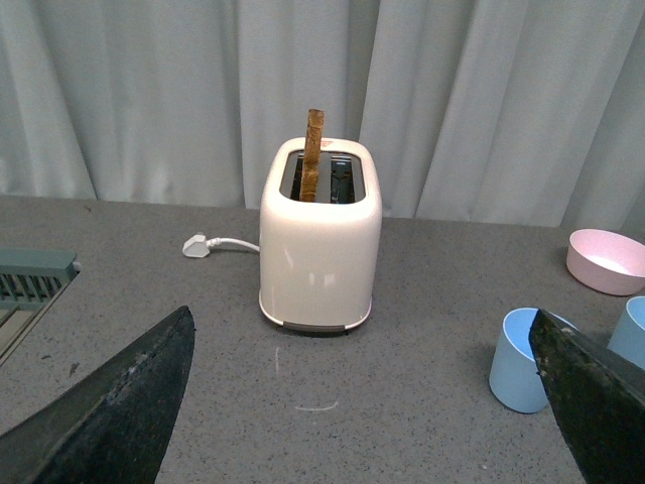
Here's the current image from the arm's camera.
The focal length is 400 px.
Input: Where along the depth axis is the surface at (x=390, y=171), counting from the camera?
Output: 0.684 meters
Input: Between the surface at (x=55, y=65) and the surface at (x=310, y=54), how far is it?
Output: 0.384 meters
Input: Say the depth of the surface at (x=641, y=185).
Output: 0.672 meters
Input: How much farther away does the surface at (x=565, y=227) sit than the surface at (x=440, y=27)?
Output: 0.165 meters
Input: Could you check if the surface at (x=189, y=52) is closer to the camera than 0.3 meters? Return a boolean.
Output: False
